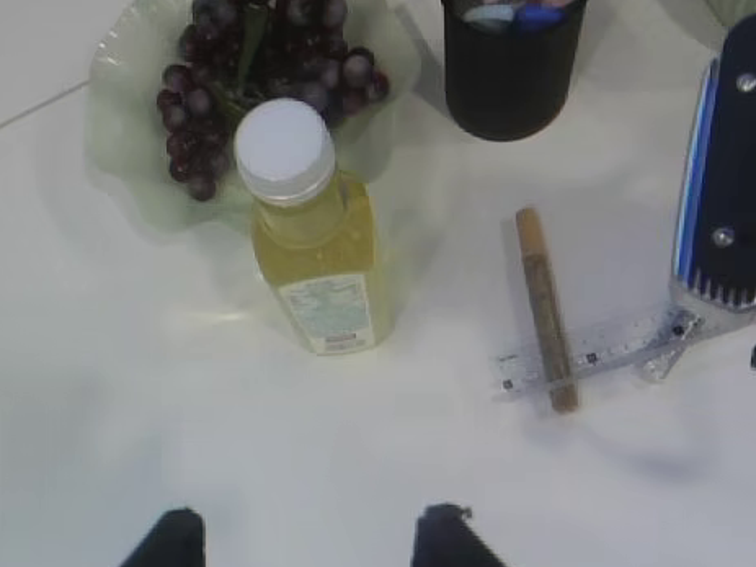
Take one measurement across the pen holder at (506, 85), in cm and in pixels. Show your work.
Real size ≈ 7.4 cm
Edge pixels: (445, 63), (573, 64)
Apparent size = √((573 - 445)² + (64 - 63)²) = 128 px
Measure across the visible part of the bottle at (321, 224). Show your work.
Real size ≈ 5.8 cm
Edge pixels: (252, 238), (372, 214)
Apparent size = √((372 - 252)² + (238 - 214)²) = 122 px
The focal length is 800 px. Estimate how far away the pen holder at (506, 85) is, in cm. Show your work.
Depth = focal length · real size / apparent size = 800 · 7.4 / 128 = 46.2 cm
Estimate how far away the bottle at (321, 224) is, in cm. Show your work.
Depth = focal length · real size / apparent size = 800 · 5.8 / 122 = 38.0 cm
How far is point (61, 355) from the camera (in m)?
0.544
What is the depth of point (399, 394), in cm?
49.2
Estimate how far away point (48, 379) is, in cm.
54.0
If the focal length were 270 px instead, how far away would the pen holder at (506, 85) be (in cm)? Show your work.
Depth = focal length · real size / apparent size = 270 · 7.4 / 128 = 15.6 cm
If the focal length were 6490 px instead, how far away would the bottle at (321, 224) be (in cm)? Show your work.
Depth = focal length · real size / apparent size = 6490 · 5.8 / 122 = 308.5 cm
